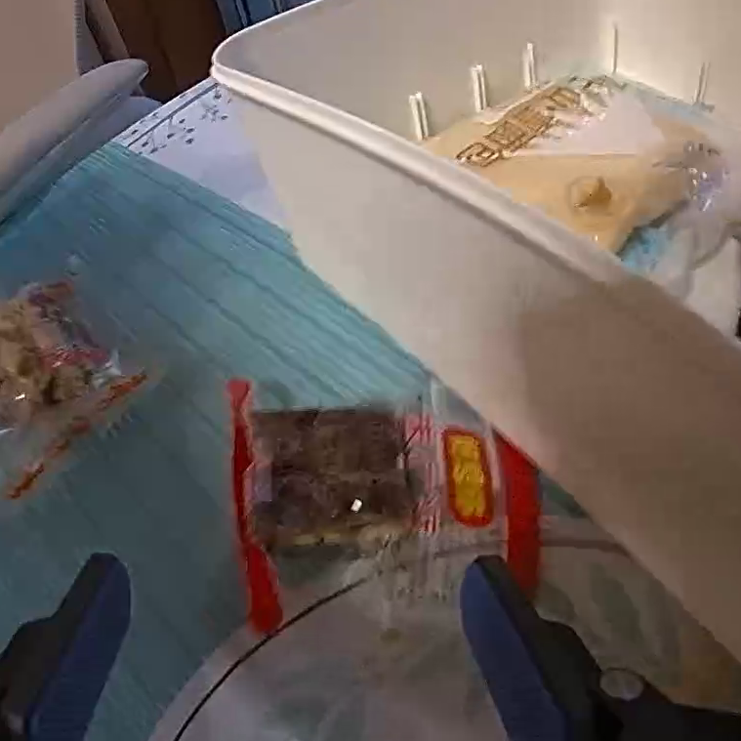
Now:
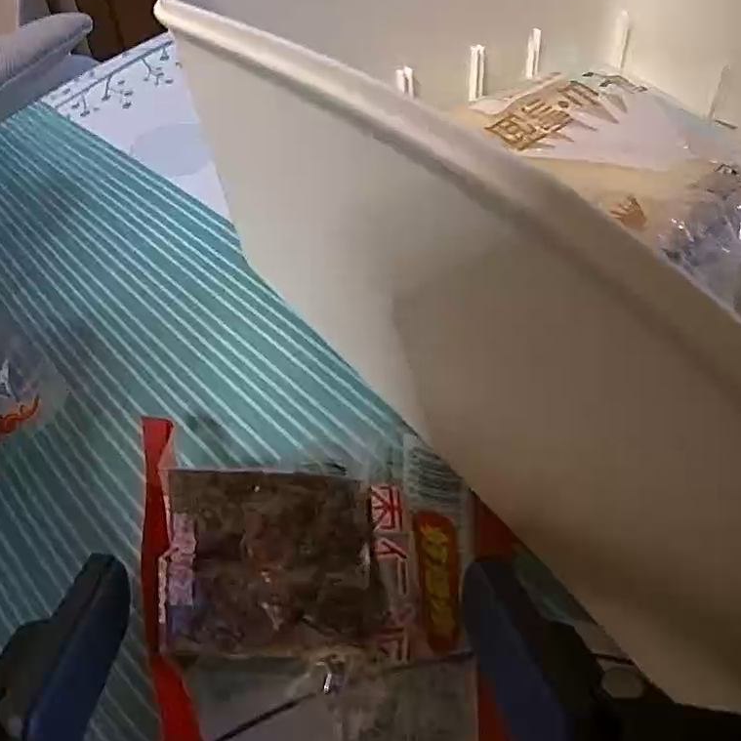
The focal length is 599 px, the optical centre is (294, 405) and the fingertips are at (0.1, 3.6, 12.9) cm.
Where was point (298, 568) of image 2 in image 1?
[349, 472]
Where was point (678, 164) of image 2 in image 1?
[648, 147]
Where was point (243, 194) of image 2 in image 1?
[294, 213]
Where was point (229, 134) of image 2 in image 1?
[280, 169]
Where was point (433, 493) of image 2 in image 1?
[458, 415]
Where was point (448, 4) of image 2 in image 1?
[452, 35]
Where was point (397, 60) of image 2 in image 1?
[410, 86]
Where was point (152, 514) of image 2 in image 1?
[238, 442]
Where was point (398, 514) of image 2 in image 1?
[427, 432]
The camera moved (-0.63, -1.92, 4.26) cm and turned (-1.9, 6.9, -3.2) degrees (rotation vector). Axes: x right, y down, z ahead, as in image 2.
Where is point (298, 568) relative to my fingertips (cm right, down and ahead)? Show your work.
Match in image 1: (349, 472)
Lens distortion: small
Without the rotation = (349, 472) rotated by (1.9, -6.9, 3.2) degrees = (273, 453)
Disparity in y = 453 - 568 = -115 px
Pixels from centre = 453 - 405 = 48 px
Depth = (focal length × move down - pixels from centre × move ahead) / disparity = (599 × (-1.92) - 48 × 4.26) / (-115) = (-1150.08 - 204.48) / (-115) = -1354.56 / (-115) = 11.8 cm
Right of the camera = (x - centre x) × depth / focal length = (298 - 294) × 11.8 / 599 = 0.1 cm
Down from the camera = (y - centre y) × depth / focal length = (568 - 405) × 11.8 / 599 = 3.2 cm
Offset = (right, down, depth) - fingertips = (0.1, 3.2, 11.8) - (0.1, 3.6, 12.9) = (0.0, -0.4, -1.1) cm
Between the fingers? yes
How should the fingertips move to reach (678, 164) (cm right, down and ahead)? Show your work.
Match in image 1: (648, 147)
Lens distortion: large, but it has little effect on this depth
Without the rotation = (648, 147) rotated by (1.9, -6.9, 3.2) degrees = (574, 157)
Disparity in x = 574 - 678 = -104 px
Pixels from centre = 574 - 294 = 280 px
Depth = (focal length × move right - pixels from centre × move ahead) / disparity = (599 × (-0.63) - 280 × 4.26) / (-104) = (-377.37 - 1192.8) / (-104) = -1570.17 / (-104) = 15.1 cm
Right of the camera ≈ 12.3 cm
Down from the camera ≈ -7.7 cm
Offset = (right, down, depth) - fingertips = (12.3, -7.7, 15.1) - (0.1, 3.6, 12.9) = (12.2, -11.3, 2.2) cm
Between the fingers? no
